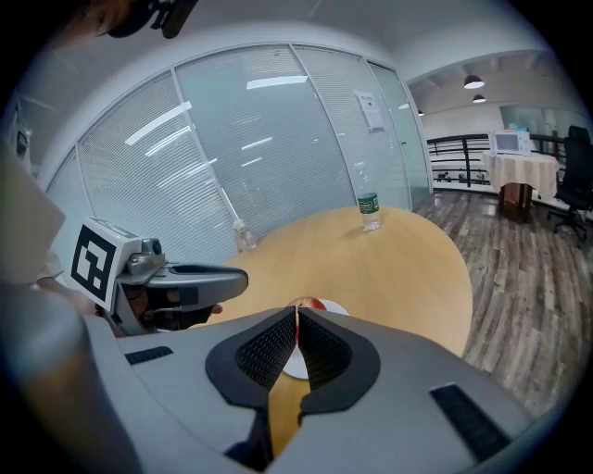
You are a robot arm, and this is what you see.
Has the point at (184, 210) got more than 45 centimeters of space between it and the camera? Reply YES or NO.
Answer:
YES
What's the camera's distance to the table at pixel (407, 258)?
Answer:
28.3 centimeters
